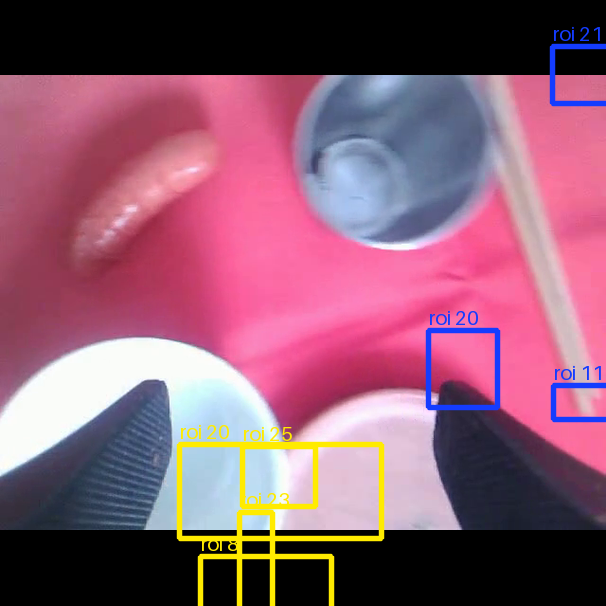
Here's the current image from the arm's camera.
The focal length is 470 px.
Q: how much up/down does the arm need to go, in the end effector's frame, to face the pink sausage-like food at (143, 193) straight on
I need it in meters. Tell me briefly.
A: Just 0.036 m up.
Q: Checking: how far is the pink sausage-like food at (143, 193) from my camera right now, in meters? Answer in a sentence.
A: The depth is 0.226 m.
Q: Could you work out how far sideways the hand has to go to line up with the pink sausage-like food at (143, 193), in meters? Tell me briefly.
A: Probably 0.076 m to the left.
